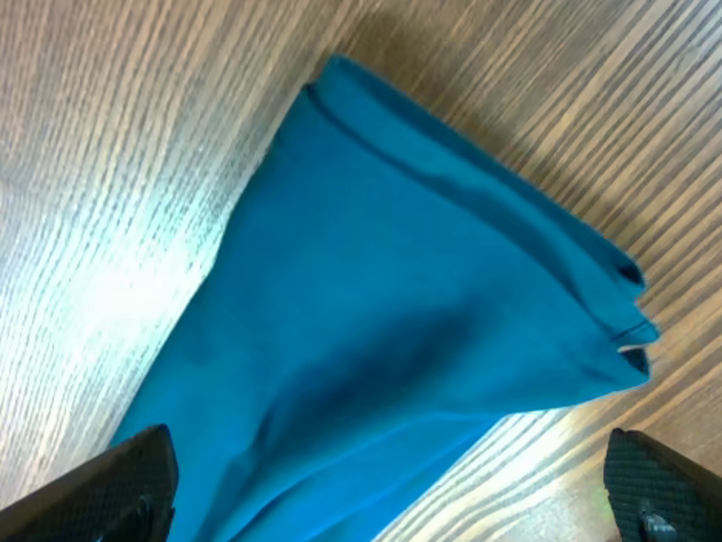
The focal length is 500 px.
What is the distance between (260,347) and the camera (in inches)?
9.44

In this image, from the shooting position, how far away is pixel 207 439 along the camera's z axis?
0.897ft

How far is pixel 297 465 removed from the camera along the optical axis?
0.26 m

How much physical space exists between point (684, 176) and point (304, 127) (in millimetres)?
146

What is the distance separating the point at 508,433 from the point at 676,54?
0.20 metres

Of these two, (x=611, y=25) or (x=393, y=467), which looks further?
(x=393, y=467)

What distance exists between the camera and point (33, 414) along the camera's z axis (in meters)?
0.30

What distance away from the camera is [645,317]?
205mm

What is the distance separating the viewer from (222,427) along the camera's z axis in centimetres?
26.8

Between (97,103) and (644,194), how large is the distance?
21.3 cm

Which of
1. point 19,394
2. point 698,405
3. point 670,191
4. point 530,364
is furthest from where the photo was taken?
point 19,394

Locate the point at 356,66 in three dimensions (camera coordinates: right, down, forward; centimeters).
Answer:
(-0.1, -7.1, 17.3)

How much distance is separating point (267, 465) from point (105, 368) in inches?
3.88

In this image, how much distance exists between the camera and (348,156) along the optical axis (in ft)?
0.61

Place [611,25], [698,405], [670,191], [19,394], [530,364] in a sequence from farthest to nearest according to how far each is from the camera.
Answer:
[19,394]
[698,405]
[530,364]
[670,191]
[611,25]

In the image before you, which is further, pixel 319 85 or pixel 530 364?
pixel 530 364

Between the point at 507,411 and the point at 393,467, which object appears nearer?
the point at 507,411

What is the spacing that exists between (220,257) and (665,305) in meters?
0.20

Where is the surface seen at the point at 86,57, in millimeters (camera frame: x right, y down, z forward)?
(-98, -77, 186)

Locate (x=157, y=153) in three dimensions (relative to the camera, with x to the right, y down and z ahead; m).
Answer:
(-0.080, -0.047, 0.203)

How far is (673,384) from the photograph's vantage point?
236mm

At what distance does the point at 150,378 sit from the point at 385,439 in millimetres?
125

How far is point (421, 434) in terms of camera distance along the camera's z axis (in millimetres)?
252
